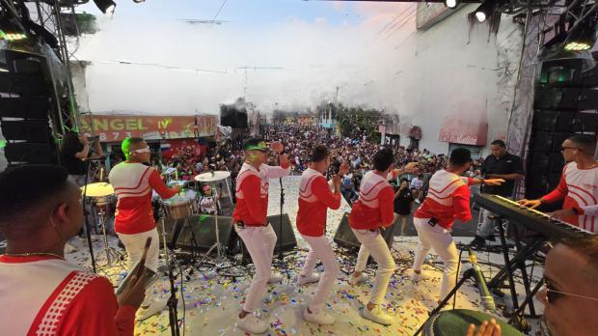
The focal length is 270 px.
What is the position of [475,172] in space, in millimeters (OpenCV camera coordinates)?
(7991, 197, 12047)

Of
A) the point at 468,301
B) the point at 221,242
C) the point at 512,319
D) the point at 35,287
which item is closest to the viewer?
the point at 35,287

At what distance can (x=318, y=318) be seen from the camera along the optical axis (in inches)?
130

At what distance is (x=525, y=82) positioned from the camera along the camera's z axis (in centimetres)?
595

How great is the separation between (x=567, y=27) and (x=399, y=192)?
4965mm

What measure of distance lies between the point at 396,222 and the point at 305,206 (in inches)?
131

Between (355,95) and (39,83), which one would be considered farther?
(355,95)

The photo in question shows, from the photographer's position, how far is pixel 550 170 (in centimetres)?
584

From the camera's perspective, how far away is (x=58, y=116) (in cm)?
540

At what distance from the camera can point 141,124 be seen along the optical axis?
18.5 m

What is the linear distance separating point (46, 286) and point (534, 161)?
8.00 m

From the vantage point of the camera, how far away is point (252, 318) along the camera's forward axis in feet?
10.4

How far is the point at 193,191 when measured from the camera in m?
5.00

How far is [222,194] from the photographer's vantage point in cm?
998

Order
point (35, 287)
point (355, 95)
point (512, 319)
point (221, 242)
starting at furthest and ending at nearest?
point (355, 95) > point (221, 242) > point (512, 319) > point (35, 287)

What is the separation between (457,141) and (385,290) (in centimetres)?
1602

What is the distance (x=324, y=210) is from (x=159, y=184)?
2086 millimetres

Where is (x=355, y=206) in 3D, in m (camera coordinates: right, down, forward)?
(0.76, 0.52, 3.59)

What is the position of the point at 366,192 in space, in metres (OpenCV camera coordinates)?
(0.88, 0.32, 3.47)

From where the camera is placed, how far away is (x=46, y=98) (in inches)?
205

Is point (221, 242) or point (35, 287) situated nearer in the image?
point (35, 287)

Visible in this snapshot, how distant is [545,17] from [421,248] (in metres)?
5.54

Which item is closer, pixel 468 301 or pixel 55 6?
pixel 468 301
